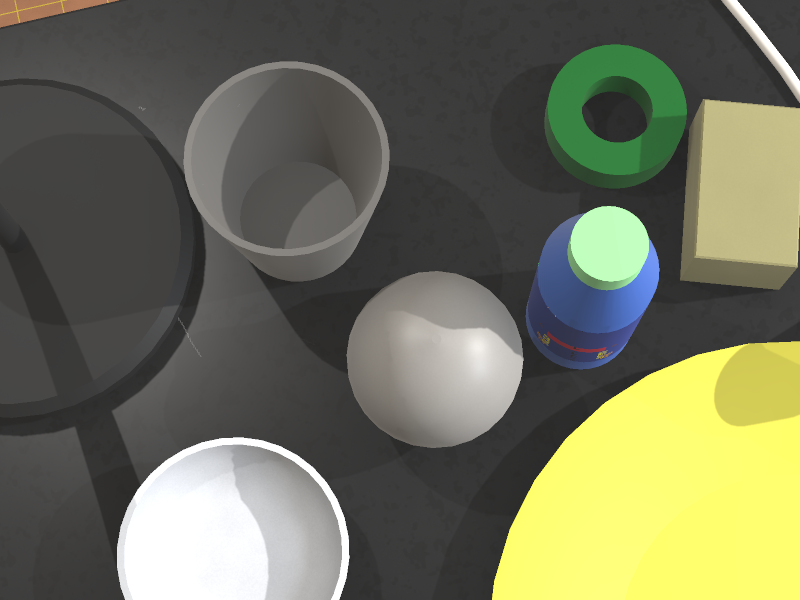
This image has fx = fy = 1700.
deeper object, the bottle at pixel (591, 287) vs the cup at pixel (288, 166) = the cup
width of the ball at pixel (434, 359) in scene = 7 centimetres
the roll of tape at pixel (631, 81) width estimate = 6 centimetres
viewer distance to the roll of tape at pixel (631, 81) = 77 centimetres
